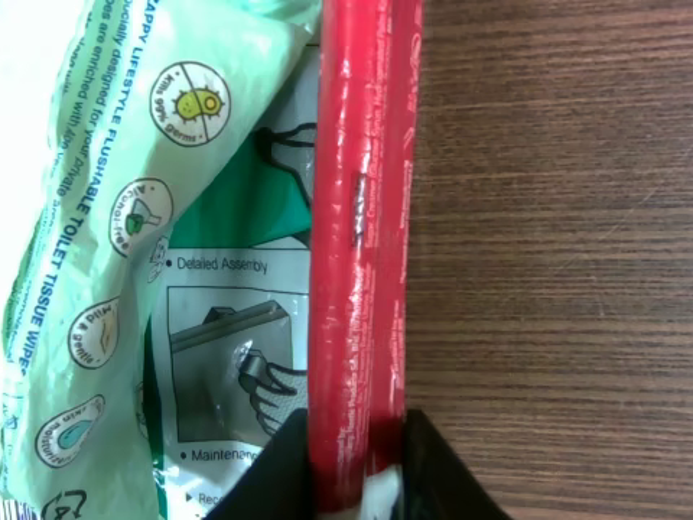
Q: Camera distance of pixel column 451, row 363? Tell me briefly.
A: About 11.0 centimetres from the camera.
Q: Camera distance of pixel column 454, row 168? Tell me briefly.
A: About 10.3 centimetres from the camera.
Q: Camera distance of pixel column 246, row 213? Tell me briefly.
A: About 9.9 centimetres from the camera.
Q: Camera distance of pixel column 277, row 172? Tell me briefly.
A: About 9.4 centimetres from the camera.
